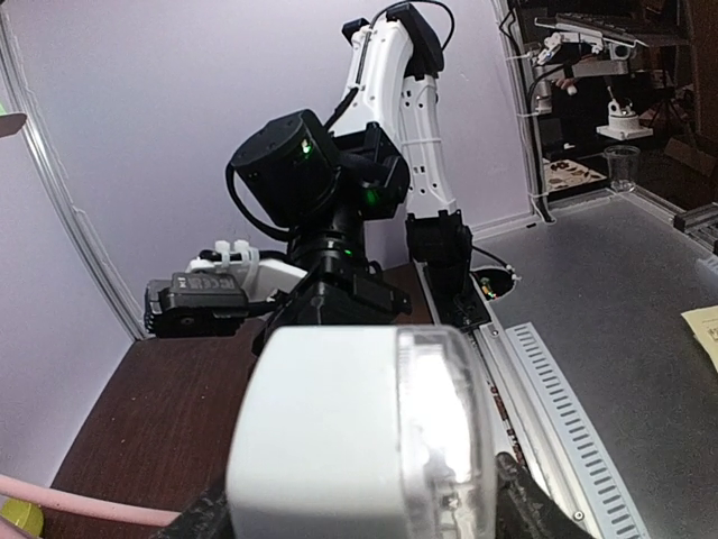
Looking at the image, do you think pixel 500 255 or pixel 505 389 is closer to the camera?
pixel 505 389

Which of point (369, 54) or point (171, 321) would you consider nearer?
point (171, 321)

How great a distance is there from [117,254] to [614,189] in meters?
1.188

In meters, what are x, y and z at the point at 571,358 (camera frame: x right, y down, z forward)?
(0.248, 0.095, 0.412)

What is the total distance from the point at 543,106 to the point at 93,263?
3.479ft

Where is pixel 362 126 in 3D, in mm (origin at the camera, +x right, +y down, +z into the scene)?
(-6, -137, 316)

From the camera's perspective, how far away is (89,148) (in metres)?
0.642

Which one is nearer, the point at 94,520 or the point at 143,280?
the point at 94,520

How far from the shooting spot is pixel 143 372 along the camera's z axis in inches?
26.60

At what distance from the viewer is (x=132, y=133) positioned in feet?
2.096

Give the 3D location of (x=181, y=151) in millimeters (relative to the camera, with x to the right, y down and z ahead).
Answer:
(-380, -262, 669)

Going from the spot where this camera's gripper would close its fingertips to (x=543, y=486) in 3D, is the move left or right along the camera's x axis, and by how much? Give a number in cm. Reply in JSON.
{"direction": "right", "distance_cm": 16.3}

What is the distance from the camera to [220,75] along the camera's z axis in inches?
23.75

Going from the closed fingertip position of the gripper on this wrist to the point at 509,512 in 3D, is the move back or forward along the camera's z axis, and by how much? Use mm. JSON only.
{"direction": "back", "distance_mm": 24}

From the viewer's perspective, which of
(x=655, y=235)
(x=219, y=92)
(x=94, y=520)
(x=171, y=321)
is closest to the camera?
(x=171, y=321)

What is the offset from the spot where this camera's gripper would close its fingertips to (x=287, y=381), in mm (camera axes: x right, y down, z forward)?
(-17, -34, -23)

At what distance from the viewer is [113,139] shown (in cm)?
63.9

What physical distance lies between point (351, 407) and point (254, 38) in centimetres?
72.0

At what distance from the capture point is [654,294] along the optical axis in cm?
44.2

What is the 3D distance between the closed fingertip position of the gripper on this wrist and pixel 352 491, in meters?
0.044

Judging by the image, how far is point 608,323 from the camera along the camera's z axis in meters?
0.433

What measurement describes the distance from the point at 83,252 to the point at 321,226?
2.642 feet

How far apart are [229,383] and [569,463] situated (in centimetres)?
50.3

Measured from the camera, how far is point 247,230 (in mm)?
760

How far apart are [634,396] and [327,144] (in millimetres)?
398

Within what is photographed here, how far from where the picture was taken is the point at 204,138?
660mm

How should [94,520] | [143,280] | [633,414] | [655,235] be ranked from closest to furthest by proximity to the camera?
[633,414]
[94,520]
[655,235]
[143,280]
